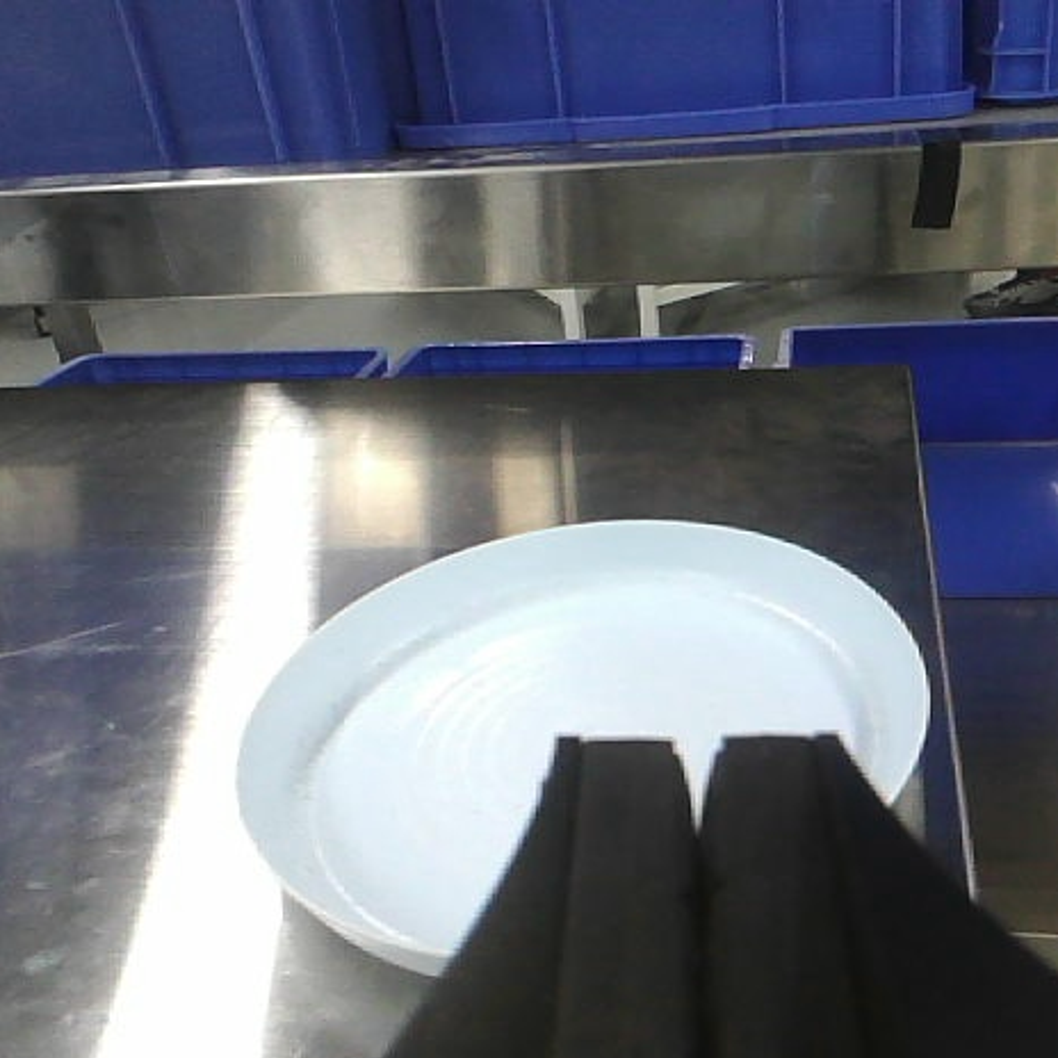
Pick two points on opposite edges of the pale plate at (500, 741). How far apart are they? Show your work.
Physical size ≈ 18.1 cm
Edges: (253, 836), (877, 597)
Size in pixels = sqrt((877 - 253)^2 + (836 - 597)^2) = 668 px
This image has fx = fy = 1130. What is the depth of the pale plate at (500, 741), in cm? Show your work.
Depth = focal length * physical size / size in pixels = 1130 * 18.1 / 668 = 30.6 cm
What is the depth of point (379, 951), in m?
0.245
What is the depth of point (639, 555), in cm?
38.7
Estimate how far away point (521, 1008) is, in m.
0.078
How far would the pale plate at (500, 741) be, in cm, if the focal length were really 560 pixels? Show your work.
Depth = focal length * physical size / size in pixels = 560 * 18.1 / 668 = 15.2 cm
